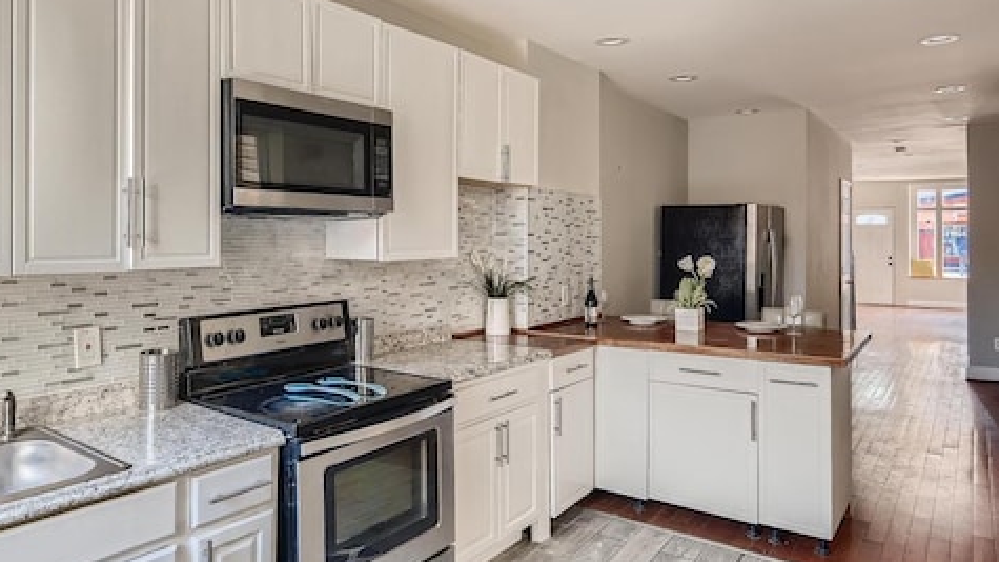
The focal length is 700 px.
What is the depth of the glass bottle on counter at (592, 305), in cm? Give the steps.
Endpoints: (591, 275), (591, 328)
True size ~ 30.5 cm
Apparent size = 328 - 275 = 53 px
Distance = focal length * true size / apparent size = 700 * 30.5 / 53 = 402.8 cm
